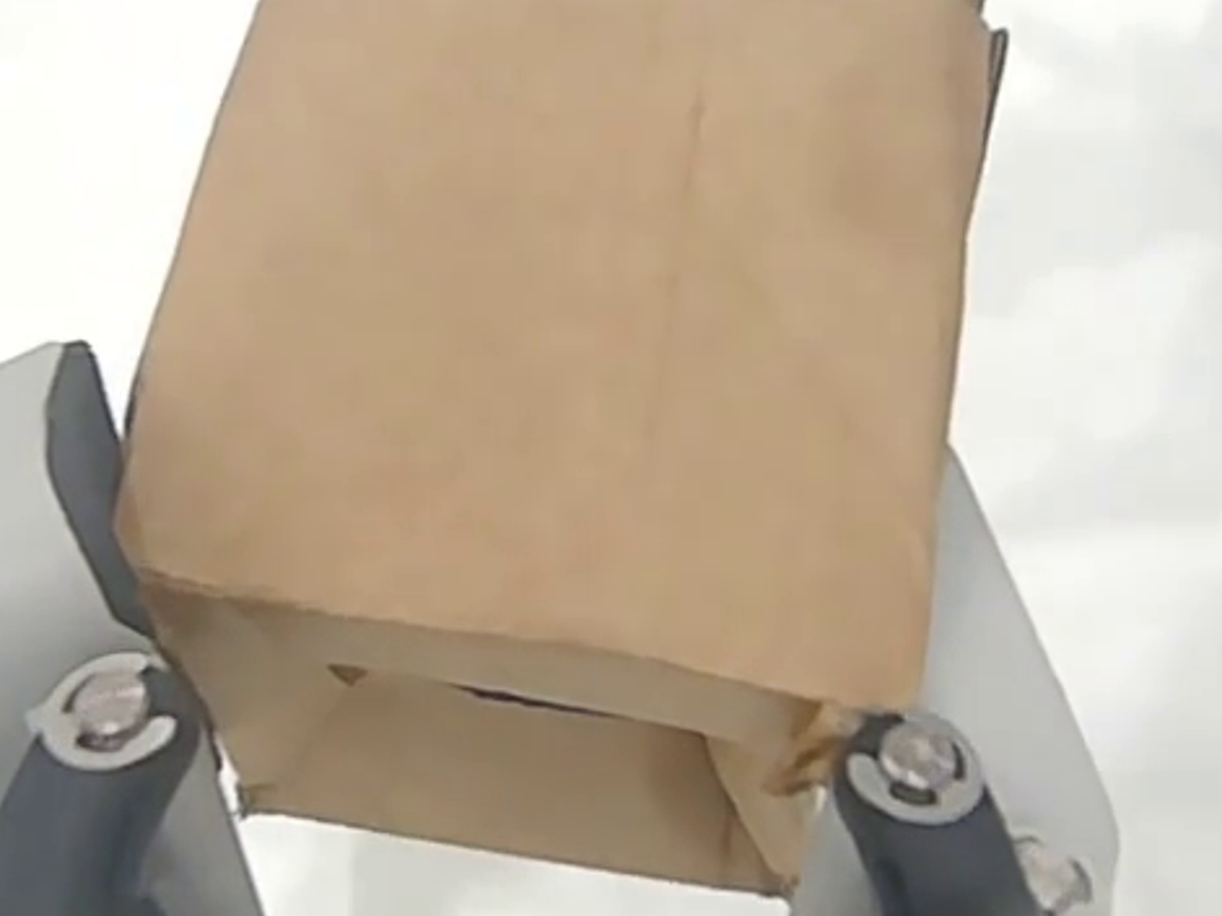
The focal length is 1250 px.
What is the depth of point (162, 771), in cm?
9.0
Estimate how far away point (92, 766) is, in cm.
8.8
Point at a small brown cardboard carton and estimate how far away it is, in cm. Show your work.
Location: (546, 385)
Edges: (145, 351), (941, 444)
Apparent size = sqrt((941 - 145)^2 + (444 - 351)^2) = 801 px
Real size: about 7.1 cm
Distance = focal length * real size / apparent size = 1250 * 7.1 / 801 = 11.1 cm
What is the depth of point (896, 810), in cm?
8.9
